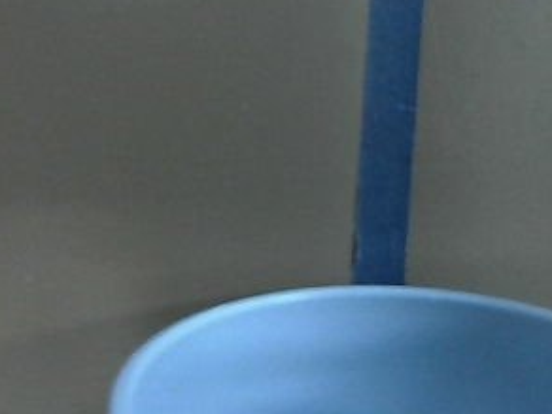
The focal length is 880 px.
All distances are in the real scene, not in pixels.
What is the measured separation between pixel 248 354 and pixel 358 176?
36 millimetres

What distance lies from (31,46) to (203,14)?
2.9 cm

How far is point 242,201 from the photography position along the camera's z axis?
154mm

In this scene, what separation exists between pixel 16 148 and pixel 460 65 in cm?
7.8

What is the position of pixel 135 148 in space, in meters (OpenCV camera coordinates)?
(-0.024, -0.010, 0.150)

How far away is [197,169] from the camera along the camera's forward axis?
15.2 cm

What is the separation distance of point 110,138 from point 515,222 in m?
0.075

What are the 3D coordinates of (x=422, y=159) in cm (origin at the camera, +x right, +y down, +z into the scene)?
(2.6, -0.9, 15.8)

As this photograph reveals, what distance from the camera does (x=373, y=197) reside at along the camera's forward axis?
0.158 m

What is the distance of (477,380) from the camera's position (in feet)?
0.501

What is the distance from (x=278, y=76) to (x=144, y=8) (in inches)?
1.00

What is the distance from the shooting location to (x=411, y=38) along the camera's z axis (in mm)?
153

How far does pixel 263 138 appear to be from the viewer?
0.153 meters

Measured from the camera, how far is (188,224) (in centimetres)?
15.4

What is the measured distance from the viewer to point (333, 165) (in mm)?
156

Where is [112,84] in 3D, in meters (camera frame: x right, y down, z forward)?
(-0.027, -0.021, 0.147)

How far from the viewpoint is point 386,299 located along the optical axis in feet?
0.503
